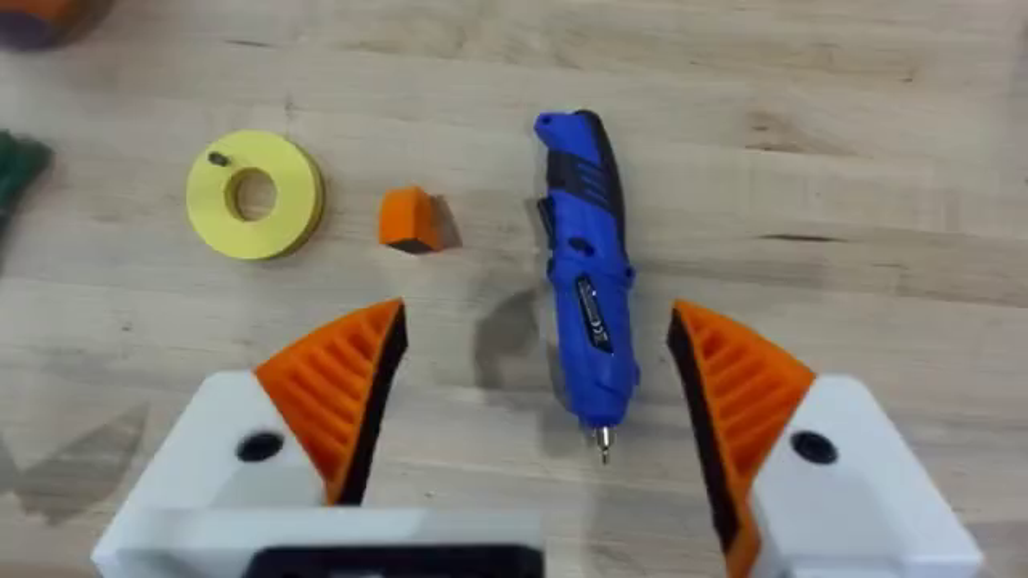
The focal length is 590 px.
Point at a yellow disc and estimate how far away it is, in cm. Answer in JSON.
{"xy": [248, 151], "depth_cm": 40.4}
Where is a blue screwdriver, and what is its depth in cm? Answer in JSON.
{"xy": [590, 273], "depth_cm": 37.0}
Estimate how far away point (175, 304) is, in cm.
41.8
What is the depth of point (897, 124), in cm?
40.8
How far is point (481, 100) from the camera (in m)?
0.416
